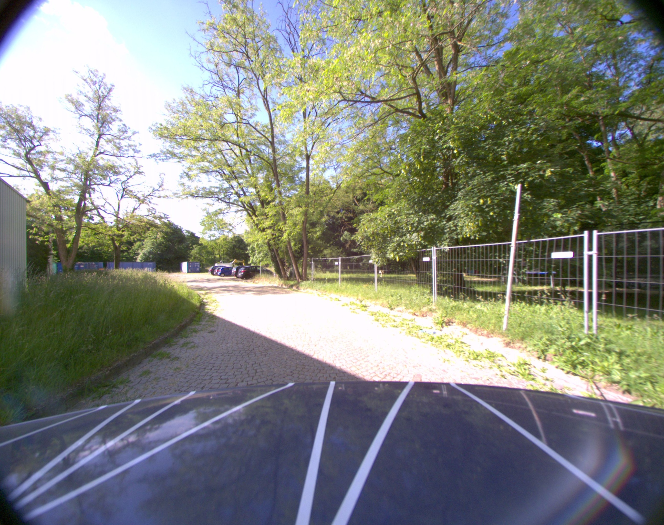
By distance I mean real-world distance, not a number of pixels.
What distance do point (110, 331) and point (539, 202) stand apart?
1001 centimetres

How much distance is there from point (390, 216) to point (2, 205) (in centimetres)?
1377

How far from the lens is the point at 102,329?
4.32m

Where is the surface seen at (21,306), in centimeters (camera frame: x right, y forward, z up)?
(-575, 431, -77)

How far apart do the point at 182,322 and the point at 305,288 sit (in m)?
8.99

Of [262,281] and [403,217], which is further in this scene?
[262,281]

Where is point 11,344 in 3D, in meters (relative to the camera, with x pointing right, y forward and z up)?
(-4.52, 3.28, -1.12)

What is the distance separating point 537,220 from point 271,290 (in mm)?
14221

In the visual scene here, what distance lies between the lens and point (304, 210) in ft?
48.9

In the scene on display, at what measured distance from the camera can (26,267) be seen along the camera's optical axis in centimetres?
978

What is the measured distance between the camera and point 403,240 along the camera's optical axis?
8036 mm

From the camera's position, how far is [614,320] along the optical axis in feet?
20.7

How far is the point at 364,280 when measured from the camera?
20.7 metres

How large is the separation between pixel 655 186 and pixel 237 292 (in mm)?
23570

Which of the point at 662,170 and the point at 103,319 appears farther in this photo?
the point at 662,170

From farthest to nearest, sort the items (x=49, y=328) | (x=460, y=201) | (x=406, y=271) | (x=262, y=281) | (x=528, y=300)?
(x=406, y=271) > (x=262, y=281) > (x=528, y=300) > (x=460, y=201) > (x=49, y=328)

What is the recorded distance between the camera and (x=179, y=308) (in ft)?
25.4

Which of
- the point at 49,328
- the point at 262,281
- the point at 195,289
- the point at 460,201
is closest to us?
the point at 49,328

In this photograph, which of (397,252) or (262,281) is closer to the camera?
(397,252)

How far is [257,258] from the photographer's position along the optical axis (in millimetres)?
54266

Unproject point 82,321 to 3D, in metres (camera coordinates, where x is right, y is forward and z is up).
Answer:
(-4.58, 4.26, -1.03)

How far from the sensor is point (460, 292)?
9.79 metres

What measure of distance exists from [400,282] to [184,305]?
16207 mm
